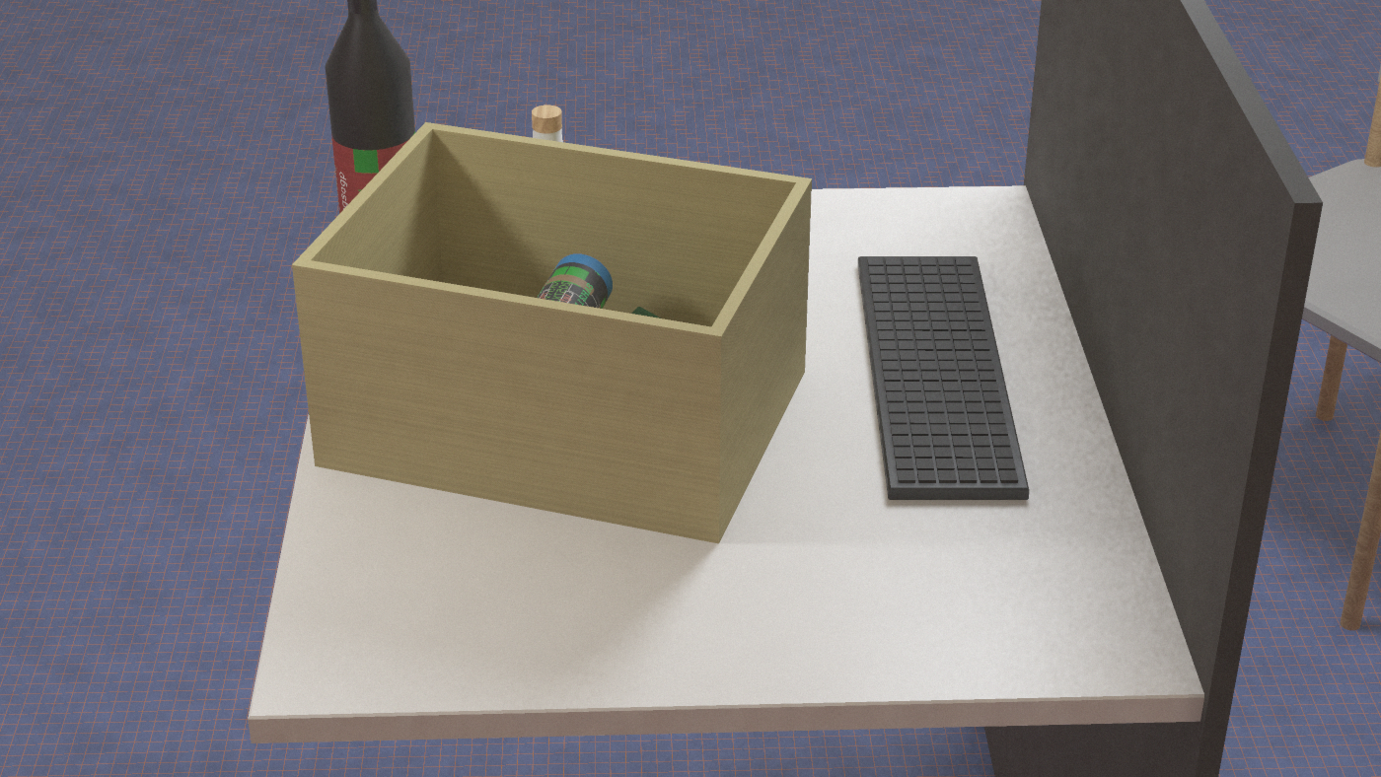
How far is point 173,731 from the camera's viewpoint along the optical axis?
2895 millimetres

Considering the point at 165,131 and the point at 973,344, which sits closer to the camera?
the point at 973,344

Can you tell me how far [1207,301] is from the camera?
1757 millimetres

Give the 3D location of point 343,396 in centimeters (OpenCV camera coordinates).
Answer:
(-31.9, 0.8, 200.3)

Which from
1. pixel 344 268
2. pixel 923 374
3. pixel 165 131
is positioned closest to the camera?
pixel 344 268

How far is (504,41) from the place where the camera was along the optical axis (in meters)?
4.750

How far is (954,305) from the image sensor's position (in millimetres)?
2277

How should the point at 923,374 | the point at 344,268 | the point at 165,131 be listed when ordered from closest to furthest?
the point at 344,268, the point at 923,374, the point at 165,131

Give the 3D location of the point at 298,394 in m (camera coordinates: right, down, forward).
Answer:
(-0.645, 0.011, 3.576)

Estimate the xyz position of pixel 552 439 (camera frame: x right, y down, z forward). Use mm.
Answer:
(-124, 46, 1954)

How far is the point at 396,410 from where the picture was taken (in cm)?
199.3

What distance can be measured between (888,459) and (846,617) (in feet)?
0.731

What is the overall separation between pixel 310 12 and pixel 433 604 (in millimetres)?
3231

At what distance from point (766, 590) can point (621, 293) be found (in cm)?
42.6

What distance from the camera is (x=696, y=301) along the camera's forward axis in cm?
217.9

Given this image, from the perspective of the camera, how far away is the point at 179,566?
3.193m

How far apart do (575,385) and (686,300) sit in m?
0.298

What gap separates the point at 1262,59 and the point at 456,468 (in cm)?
313.7

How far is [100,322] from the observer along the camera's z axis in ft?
12.352

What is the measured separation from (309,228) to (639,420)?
226.0 centimetres

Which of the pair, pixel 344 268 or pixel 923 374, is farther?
pixel 923 374

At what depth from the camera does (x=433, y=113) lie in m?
4.452
